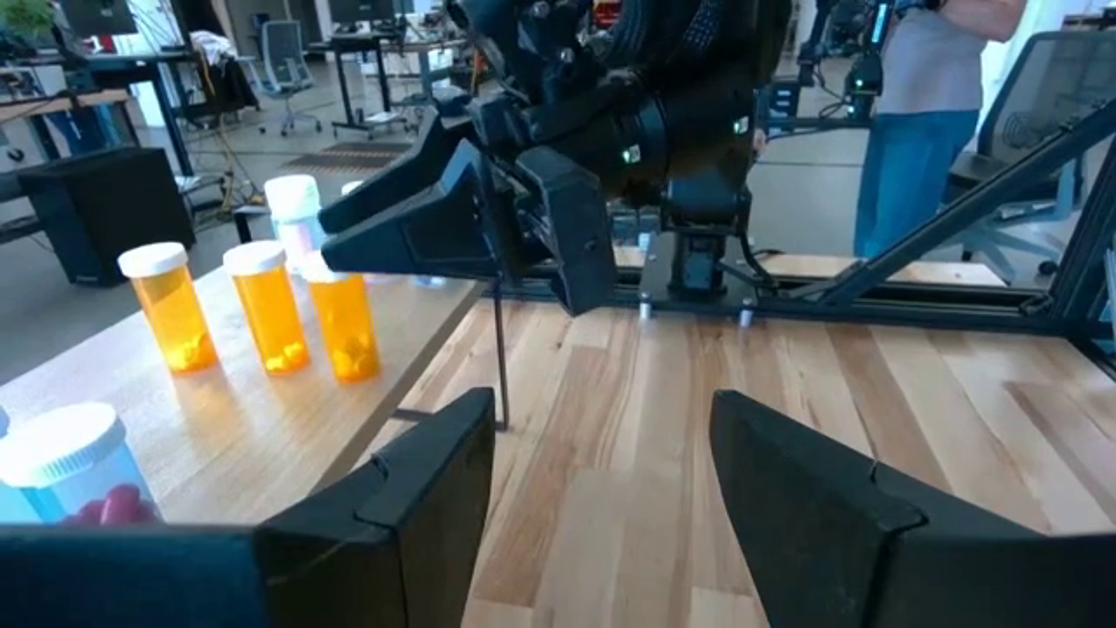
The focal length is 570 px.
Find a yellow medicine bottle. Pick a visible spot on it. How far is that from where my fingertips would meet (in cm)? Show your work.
Where the fingertips would meet: pixel (614, 417), depth ≈ 11.0 cm
Yellow medicine bottle: pixel (339, 293), depth ≈ 25.6 cm
Forward = object depth − fingertip depth = 25.6 − 11.0 = 14.6 cm
Right of the fingertips ≈ -11.1 cm
Down from the fingertips ≈ -3.0 cm
Distance = √(forward² + right² + down²) = √(14.6² + (-11.1)² + (-3.0)²) = 18.6 cm
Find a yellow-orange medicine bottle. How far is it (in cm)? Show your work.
Position in the image: (253, 260)
Edge pixels: (248, 242), (291, 370)
Span in the image = √((291 − 248)² + (370 − 242)²) = 135 px
Real span ≈ 6.6 cm
Distance from the camera = focal length × real span / span in the image = 570 × 6.6 / 135 = 27.9 cm
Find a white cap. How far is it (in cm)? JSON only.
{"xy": [67, 438], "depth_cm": 15.1}
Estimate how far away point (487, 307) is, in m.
0.66
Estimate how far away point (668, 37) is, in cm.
21.3
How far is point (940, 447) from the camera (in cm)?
43.1
